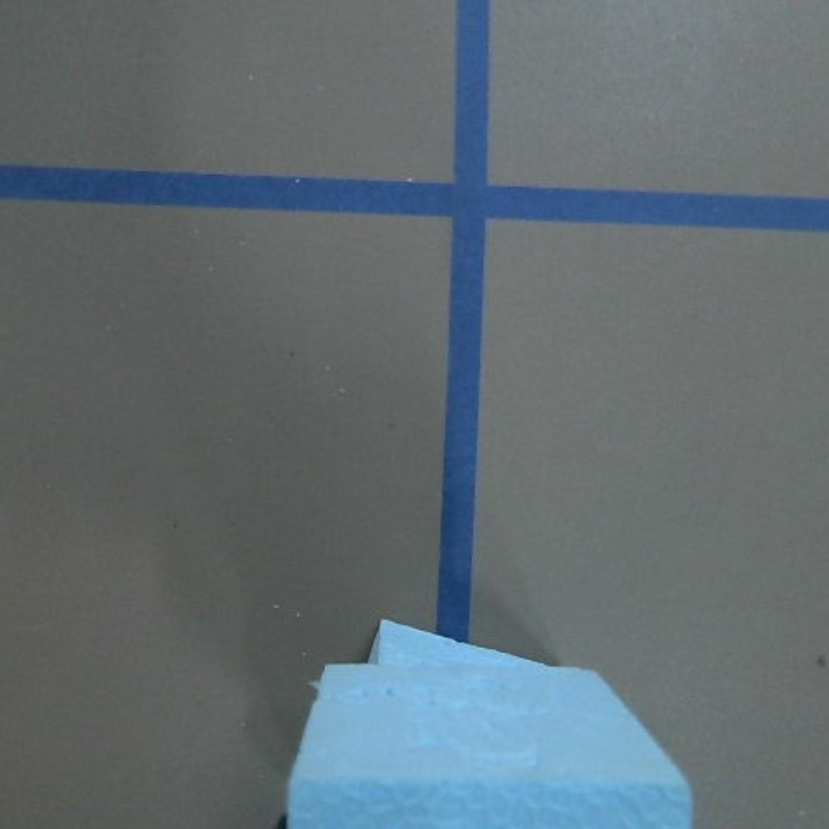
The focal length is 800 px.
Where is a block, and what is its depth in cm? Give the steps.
Location: (413, 746)
Edges: (301, 746), (657, 746)
Size in pixels = 657 - 301 = 356 px
Real size ≈ 5.2 cm
Depth = focal length × real size / size in pixels = 800 × 5.2 / 356 = 11.7 cm
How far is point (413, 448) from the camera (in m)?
0.240
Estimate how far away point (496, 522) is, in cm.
24.1
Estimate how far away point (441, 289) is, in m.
0.240
